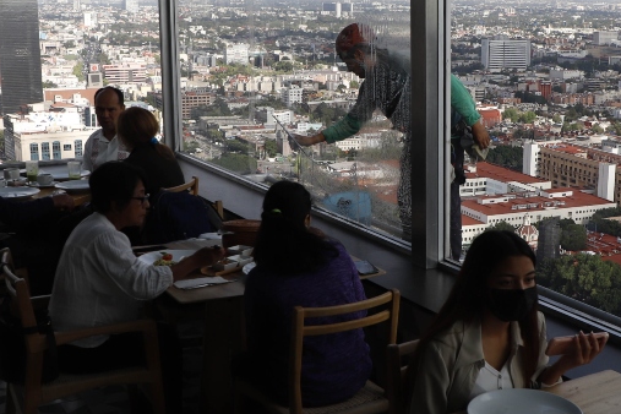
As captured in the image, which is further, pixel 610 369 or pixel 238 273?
pixel 238 273

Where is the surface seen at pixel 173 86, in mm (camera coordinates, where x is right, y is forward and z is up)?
(-1031, 7178, 922)

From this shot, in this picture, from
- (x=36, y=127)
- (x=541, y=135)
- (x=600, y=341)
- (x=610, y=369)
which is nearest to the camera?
(x=600, y=341)

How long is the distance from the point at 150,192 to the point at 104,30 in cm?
301

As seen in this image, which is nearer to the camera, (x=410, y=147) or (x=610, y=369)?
(x=610, y=369)

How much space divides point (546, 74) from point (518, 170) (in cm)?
43

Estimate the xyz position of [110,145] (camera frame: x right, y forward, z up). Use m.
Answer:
(-1.25, 5.98, 0.39)

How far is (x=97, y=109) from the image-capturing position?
19.3ft

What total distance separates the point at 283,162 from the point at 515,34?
7.32ft

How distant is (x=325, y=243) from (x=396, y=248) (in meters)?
1.49

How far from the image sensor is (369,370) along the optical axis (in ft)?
10.7

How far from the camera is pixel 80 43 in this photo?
23.2ft

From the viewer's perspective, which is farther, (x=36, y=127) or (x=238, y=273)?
(x=36, y=127)

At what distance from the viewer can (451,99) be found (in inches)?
157

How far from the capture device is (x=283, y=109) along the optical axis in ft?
18.1

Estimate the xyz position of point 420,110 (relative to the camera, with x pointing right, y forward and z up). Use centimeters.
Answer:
(48, 398, 42)

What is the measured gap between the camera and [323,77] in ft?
16.5

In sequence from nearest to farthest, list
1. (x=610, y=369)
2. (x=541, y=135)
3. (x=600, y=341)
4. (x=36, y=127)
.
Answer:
(x=600, y=341), (x=610, y=369), (x=541, y=135), (x=36, y=127)

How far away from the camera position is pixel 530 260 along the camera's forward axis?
238 cm

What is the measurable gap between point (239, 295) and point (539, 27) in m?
1.54

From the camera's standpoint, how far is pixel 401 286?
3.95 metres

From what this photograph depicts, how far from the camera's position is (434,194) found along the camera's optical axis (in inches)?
160

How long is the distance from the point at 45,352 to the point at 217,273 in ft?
2.41
